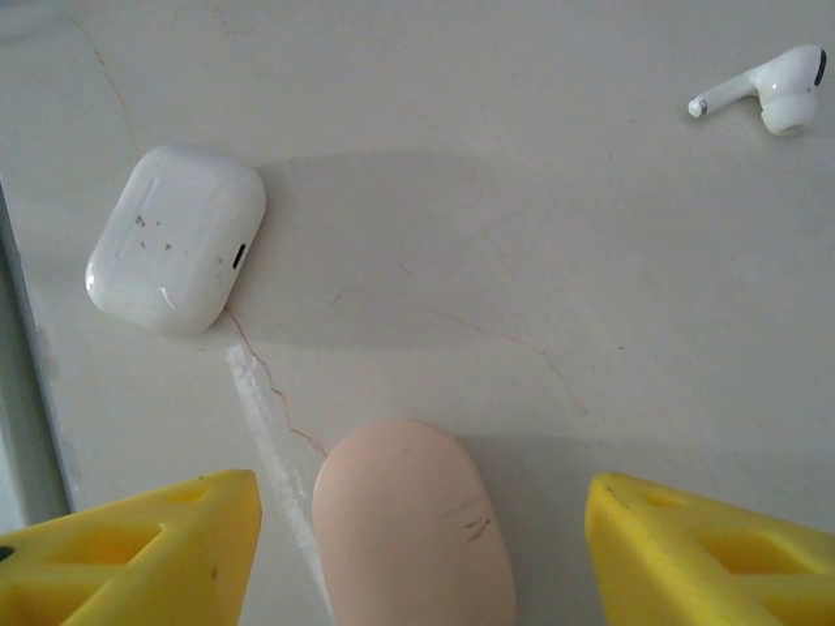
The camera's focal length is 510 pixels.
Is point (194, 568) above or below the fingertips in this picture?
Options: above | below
below

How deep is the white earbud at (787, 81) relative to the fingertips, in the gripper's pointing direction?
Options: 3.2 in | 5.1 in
3.2 in

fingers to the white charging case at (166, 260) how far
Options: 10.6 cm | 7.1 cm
10.6 cm

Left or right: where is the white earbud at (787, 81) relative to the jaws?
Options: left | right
right

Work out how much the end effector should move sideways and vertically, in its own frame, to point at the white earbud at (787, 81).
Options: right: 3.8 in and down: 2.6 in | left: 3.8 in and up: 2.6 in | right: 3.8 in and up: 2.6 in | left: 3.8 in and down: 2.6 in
right: 3.8 in and up: 2.6 in

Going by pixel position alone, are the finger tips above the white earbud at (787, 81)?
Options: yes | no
no

